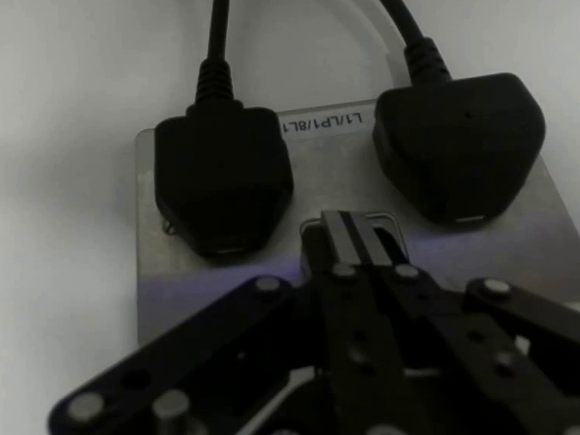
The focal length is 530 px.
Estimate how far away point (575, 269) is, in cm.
16.9
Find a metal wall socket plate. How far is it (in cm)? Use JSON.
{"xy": [524, 249], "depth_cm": 17.4}
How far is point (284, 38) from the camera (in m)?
0.230
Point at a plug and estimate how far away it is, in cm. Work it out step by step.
Pixel: (459, 132)
Edges: (452, 223), (463, 79)
Size in pixels = sqrt((463 - 452)**2 + (223 - 79)**2) = 144 px
Physical size ~ 4.8 cm
Depth = focal length * physical size / size in pixels = 530 * 4.8 / 144 = 17.7 cm
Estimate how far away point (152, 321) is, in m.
0.171
